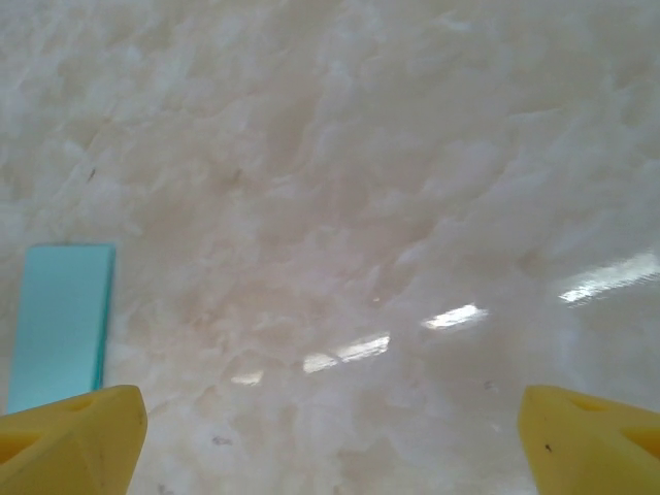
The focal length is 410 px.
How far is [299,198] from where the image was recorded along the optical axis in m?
0.224

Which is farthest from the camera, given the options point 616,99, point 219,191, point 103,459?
point 219,191

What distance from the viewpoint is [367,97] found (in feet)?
0.709

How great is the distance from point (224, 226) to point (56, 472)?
0.183 m

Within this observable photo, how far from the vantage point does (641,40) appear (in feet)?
0.566

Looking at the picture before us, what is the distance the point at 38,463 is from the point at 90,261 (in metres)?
0.249

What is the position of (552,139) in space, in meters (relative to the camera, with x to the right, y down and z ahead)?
(0.100, -0.051, 0.181)

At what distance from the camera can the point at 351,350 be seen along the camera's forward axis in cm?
20.5

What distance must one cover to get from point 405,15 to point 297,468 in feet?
0.801

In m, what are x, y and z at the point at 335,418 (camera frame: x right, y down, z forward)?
(0.003, 0.084, 0.204)

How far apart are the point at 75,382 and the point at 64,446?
247mm

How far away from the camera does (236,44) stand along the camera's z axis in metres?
0.252

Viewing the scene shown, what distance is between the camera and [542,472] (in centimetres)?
8.5

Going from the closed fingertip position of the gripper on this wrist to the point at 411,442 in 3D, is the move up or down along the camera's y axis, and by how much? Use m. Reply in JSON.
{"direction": "down", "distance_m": 0.054}

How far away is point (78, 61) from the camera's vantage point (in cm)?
30.5

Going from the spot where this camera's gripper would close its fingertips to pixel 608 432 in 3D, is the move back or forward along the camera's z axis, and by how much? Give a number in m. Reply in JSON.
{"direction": "back", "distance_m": 0.026}

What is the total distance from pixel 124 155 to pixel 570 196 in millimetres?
270

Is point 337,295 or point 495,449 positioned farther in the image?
point 337,295

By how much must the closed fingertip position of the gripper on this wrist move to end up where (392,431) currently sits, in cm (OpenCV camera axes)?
(2.9, 5.1, 10.0)

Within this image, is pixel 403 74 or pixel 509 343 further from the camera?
pixel 403 74

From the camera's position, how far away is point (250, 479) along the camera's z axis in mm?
218

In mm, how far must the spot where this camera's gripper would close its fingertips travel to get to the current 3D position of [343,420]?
120

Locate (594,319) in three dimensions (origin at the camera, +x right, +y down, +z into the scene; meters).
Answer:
(0.111, 0.028, 0.168)

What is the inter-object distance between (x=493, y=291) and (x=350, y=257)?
71 mm

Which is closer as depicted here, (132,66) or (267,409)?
(267,409)

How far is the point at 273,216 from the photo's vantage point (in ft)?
0.752

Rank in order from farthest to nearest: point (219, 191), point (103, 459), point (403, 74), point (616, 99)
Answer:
point (219, 191) > point (403, 74) > point (616, 99) > point (103, 459)
